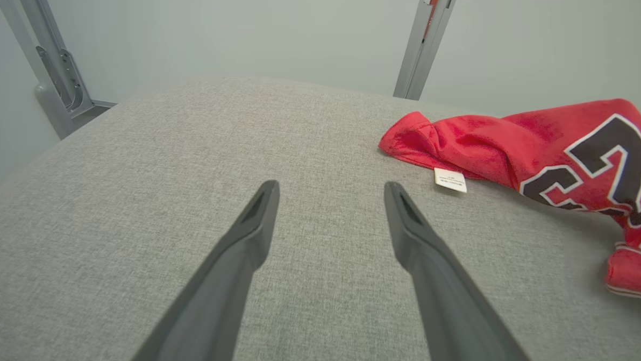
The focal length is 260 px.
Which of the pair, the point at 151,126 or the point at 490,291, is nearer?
the point at 490,291

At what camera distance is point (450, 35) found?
1.932ft

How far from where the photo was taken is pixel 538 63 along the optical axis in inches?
23.40

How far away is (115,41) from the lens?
70.7 cm

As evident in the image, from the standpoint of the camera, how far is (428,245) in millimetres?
75

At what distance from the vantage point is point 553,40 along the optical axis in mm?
557

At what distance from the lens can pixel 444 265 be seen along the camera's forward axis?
6.9 centimetres

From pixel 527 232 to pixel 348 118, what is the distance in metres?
0.210

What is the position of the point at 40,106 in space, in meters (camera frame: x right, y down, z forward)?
(-0.617, -0.162, 0.545)

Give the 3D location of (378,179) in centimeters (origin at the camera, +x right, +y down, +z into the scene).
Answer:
(5.3, -0.1, 23.3)

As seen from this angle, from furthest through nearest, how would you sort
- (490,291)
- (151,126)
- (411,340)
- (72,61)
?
(72,61), (151,126), (490,291), (411,340)

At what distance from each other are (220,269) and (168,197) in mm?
161

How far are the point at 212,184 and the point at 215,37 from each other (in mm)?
619

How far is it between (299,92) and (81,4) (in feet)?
2.460

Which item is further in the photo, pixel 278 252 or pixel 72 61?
pixel 72 61

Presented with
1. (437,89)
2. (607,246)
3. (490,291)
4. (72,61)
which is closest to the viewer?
(490,291)

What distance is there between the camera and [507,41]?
0.575 metres

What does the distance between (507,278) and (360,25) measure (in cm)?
61.3

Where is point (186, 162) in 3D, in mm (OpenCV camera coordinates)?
(-119, -17, 232)

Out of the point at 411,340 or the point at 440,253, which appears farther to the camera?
the point at 411,340

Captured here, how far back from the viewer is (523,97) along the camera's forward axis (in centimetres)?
65.1

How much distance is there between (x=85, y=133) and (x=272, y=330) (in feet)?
0.953

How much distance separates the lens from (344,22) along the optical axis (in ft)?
1.983
